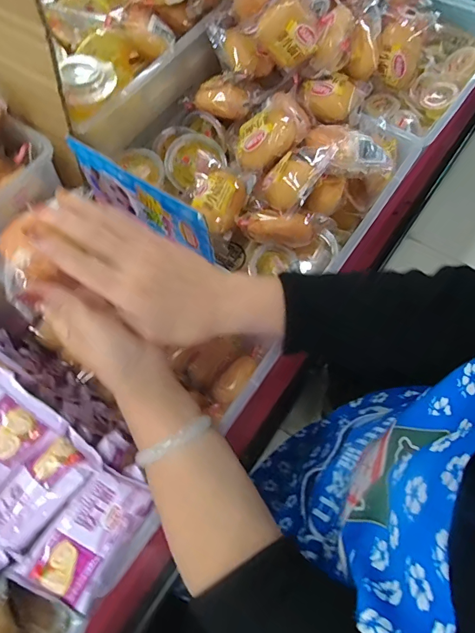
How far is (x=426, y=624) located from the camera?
8.58 inches

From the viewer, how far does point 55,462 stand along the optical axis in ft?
1.058

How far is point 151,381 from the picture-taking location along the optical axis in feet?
1.112

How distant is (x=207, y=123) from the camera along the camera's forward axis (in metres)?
0.530

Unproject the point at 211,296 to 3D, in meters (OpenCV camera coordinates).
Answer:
(-0.021, -0.016, 0.333)

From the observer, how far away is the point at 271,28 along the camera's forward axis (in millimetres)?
439

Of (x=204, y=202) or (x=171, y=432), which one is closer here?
(x=171, y=432)

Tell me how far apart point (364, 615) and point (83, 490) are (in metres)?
0.218

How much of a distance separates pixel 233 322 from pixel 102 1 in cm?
44.1

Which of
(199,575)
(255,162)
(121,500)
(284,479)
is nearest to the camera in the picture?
(199,575)

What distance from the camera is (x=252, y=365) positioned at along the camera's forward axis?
483 mm

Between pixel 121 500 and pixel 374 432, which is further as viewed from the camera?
pixel 374 432

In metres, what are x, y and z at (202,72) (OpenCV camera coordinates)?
(-0.045, -0.307, 0.523)

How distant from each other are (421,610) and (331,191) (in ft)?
1.275

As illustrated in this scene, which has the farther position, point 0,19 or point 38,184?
point 38,184

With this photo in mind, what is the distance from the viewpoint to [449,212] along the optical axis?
1.640m

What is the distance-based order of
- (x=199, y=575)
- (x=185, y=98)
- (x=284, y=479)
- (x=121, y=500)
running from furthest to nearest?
1. (x=284, y=479)
2. (x=185, y=98)
3. (x=121, y=500)
4. (x=199, y=575)

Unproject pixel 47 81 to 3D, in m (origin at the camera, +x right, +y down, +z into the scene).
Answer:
(-0.175, -0.216, 0.383)

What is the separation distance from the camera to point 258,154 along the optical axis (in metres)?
0.465

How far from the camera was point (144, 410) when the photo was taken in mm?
334

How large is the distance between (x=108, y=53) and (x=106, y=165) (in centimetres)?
15.0

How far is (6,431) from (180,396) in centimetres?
13.3

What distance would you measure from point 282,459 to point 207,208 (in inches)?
19.81
